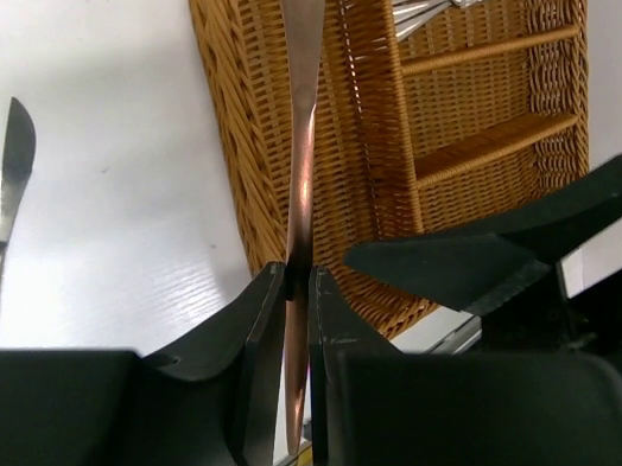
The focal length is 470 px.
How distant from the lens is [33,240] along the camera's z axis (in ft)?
0.847

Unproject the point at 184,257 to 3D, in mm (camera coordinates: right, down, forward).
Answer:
(-84, 16, 312)

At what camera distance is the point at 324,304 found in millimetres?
106

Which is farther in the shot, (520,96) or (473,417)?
(520,96)

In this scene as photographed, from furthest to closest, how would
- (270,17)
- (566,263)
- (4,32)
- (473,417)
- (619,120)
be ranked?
(566,263), (619,120), (270,17), (4,32), (473,417)

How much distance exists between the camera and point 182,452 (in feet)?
0.162

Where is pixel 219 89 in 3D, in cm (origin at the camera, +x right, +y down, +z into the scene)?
(-5.7, -8.9, 28.6)

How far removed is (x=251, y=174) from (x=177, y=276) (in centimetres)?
9.6

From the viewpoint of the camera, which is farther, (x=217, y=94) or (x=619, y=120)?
(x=619, y=120)

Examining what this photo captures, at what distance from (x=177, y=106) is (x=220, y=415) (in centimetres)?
27.1

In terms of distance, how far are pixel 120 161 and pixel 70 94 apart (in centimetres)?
4.5

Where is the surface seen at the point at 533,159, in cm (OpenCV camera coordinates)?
(25.4, -8.4, 52.6)

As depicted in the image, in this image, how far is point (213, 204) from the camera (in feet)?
1.042

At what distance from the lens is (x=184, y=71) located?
0.958 feet

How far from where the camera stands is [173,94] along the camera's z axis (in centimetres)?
29.0

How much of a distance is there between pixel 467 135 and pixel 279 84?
0.221m

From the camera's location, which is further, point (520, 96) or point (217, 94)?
point (520, 96)

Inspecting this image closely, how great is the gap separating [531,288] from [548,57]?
0.374 metres

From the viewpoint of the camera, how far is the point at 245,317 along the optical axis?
0.321 ft

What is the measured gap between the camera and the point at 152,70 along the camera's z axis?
0.280 metres

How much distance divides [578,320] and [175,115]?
0.808 feet

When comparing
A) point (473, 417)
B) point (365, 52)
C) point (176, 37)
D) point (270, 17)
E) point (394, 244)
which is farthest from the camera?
point (365, 52)

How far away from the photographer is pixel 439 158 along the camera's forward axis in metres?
0.402
